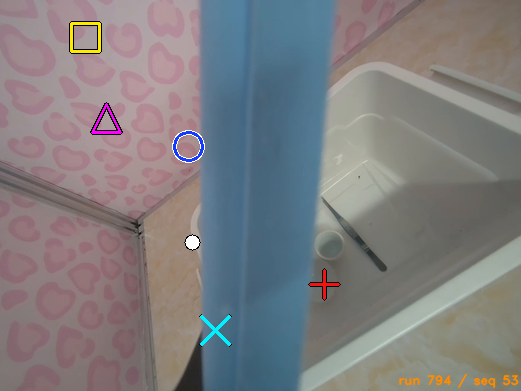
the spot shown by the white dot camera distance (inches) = 20.7
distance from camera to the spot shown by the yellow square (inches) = 13.3
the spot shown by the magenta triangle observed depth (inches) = 17.1
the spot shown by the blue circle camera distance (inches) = 22.5
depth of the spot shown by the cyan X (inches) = 2.0
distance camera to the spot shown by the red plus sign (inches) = 14.0
